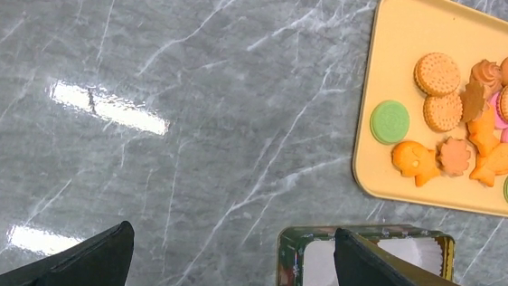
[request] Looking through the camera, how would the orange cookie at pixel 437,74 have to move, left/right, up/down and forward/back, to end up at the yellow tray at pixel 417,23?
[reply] Left: 0.7 inches, up: 2.3 inches, forward: 0.4 inches.
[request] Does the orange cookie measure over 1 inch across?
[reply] Yes.
